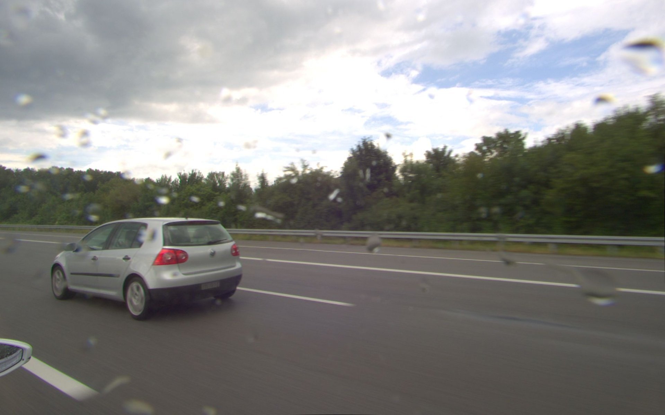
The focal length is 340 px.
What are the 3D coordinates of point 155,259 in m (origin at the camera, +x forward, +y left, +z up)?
(4.74, 2.47, -0.61)

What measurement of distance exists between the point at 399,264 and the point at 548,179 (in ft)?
63.8

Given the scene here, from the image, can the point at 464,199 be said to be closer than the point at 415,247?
No

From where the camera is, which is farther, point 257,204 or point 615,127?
point 257,204

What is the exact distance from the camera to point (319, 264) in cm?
1079

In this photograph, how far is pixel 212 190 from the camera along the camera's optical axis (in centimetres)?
5057

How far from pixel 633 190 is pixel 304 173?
84.7ft

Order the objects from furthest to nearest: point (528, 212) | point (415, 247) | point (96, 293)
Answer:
point (528, 212), point (415, 247), point (96, 293)

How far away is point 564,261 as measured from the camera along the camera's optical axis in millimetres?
11602

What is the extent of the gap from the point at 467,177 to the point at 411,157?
8645 mm

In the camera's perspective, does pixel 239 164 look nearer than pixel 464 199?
No

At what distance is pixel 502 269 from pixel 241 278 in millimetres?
8210

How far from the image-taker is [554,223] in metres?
22.1

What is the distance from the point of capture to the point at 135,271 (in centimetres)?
496

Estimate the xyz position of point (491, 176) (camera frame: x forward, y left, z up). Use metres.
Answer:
(26.82, -12.50, 2.87)

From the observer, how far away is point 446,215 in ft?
84.8

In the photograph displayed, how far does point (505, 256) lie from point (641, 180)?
11732mm

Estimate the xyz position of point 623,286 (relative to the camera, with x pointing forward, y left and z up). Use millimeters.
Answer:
(7257, -6208, -1499)

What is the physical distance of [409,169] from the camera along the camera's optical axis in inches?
1266

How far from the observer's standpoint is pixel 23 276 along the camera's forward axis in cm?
870

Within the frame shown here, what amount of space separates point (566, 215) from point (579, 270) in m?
15.4

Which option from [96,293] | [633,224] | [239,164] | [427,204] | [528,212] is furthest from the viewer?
[239,164]

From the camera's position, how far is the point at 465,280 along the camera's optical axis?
816cm
